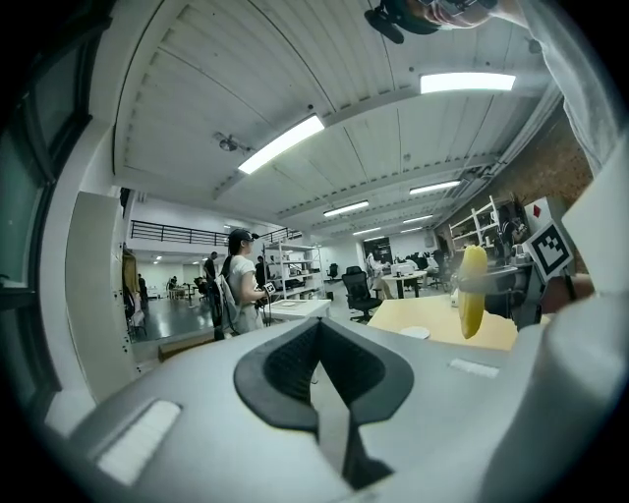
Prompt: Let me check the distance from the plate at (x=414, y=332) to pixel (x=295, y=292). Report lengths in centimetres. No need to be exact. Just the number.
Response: 340

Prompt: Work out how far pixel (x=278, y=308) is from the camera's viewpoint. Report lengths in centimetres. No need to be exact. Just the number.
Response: 155

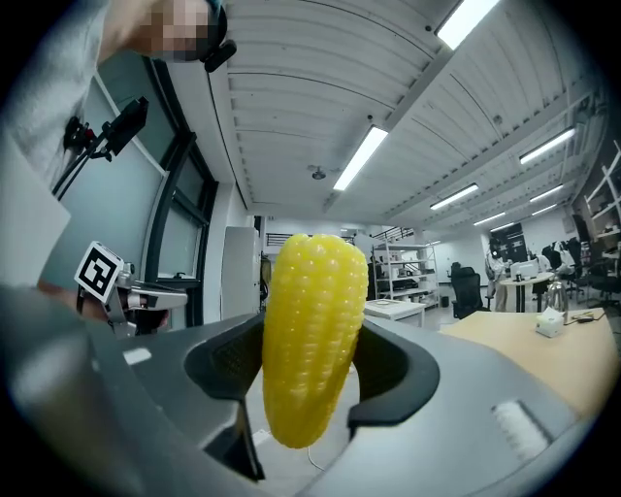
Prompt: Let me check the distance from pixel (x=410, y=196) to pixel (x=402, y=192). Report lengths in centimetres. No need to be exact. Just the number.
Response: 34

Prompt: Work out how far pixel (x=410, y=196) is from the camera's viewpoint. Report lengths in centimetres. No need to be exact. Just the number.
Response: 302

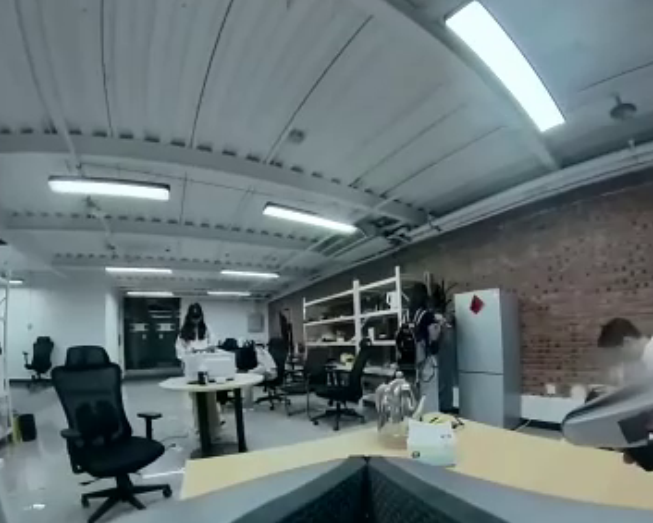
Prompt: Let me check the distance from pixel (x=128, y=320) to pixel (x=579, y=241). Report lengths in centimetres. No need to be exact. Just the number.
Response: 741

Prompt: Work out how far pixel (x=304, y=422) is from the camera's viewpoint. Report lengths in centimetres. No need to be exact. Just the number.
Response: 322

